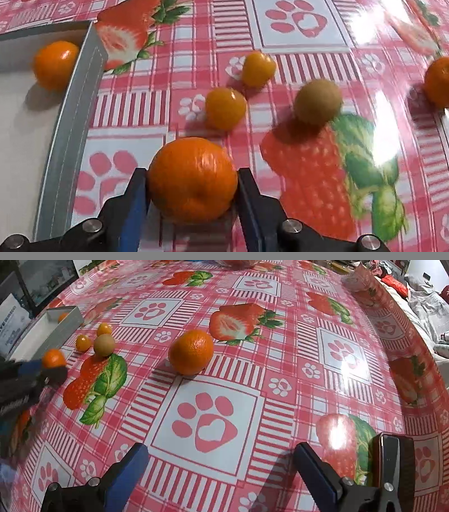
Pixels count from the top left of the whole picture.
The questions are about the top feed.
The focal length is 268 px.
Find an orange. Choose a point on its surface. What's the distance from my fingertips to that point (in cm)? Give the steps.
Where the fingertips would meet: at (192, 176), depth ≈ 13.1 cm
Orange: at (192, 179), depth ≈ 10.0 cm
Ahead = object depth - fingertip depth = 10.0 - 13.1 = -3.1 cm
Right of the fingertips ≈ 0.0 cm
Down from the fingertips ≈ -0.7 cm
Distance = √(ahead² + right² + down²) = √((-3.1)² + 0.0² + (-0.7)²) = 3.2 cm
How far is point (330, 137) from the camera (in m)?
0.137
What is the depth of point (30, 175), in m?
0.143
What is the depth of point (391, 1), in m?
0.190
